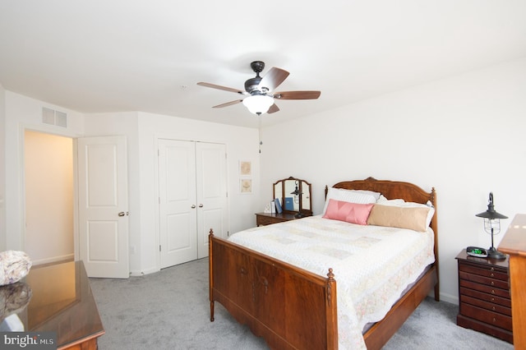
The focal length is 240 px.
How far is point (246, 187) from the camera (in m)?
5.012
